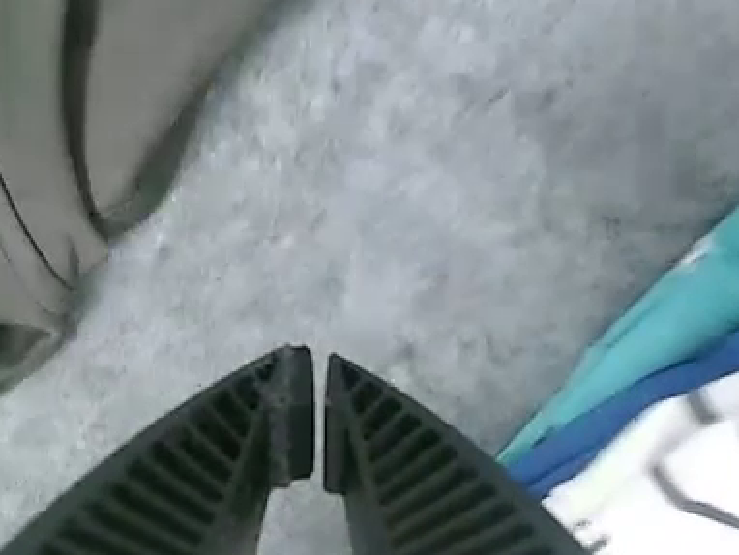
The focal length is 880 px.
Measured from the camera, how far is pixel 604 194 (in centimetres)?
24.9

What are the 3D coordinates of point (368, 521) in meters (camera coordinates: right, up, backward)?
(0.000, -0.028, -0.102)

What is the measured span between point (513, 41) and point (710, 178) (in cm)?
7.1

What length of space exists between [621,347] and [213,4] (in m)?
0.137

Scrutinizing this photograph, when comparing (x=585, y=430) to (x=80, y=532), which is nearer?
(x=80, y=532)

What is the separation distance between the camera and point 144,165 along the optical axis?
0.230 metres

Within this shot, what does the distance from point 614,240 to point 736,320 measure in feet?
0.137

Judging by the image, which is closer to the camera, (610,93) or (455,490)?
(455,490)

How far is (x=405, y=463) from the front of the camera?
0.365 feet

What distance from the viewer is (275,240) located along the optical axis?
242mm

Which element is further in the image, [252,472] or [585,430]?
[585,430]

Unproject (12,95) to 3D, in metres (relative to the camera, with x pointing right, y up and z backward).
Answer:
(-0.092, 0.047, -0.222)

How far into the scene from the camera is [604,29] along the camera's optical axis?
0.238 metres

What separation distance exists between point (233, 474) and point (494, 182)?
0.156 metres

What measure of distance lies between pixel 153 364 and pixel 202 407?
136mm

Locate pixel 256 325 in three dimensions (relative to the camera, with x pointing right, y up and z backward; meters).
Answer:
(-0.032, -0.014, -0.248)

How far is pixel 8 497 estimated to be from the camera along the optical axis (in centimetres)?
25.3

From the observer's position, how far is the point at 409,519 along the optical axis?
0.325ft

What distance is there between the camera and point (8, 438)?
0.248 m

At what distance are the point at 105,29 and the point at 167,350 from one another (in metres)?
0.089

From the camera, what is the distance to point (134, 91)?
0.225 m
